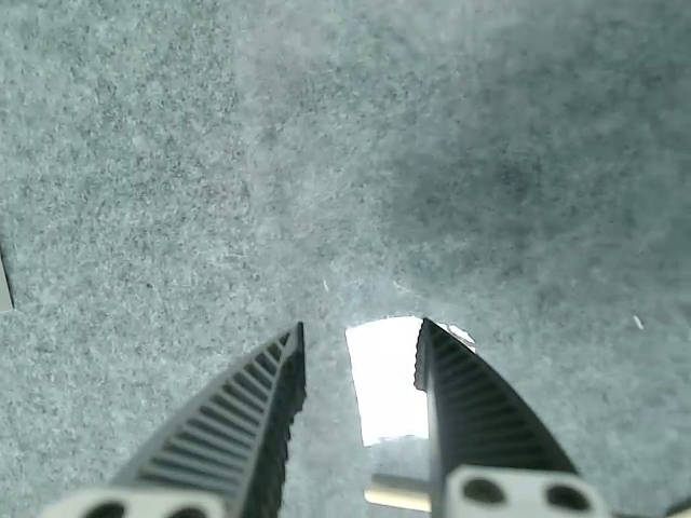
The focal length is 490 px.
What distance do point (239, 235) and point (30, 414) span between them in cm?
15.0

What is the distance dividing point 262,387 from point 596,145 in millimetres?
117

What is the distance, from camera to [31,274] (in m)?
0.223

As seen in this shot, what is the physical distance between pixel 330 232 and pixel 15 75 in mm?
156

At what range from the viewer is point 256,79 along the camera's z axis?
17.4 centimetres

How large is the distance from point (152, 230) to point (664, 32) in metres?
0.185

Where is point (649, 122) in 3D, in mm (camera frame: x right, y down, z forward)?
(87, -39, 138)

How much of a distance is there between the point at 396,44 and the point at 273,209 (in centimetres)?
7.0

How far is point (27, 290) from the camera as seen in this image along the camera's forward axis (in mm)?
225

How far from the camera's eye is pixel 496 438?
86 millimetres

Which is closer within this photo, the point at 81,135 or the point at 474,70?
the point at 474,70

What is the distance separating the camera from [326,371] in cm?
18.2

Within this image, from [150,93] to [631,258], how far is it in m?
0.177

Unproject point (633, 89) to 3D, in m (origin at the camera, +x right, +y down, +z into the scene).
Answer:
(0.082, -0.048, 0.138)

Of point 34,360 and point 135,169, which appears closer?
point 135,169

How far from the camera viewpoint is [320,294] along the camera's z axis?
0.178 metres

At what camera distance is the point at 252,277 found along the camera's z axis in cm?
18.7

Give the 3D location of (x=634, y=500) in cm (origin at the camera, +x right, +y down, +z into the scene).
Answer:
(9.3, 7.7, 15.5)

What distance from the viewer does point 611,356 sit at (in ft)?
0.494

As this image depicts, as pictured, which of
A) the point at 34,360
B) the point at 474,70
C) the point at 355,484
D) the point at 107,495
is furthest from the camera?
the point at 34,360

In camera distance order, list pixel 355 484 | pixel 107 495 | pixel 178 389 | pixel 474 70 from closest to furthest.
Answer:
pixel 107 495 < pixel 474 70 < pixel 355 484 < pixel 178 389

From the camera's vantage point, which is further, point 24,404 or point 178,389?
point 24,404

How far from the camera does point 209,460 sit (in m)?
0.082
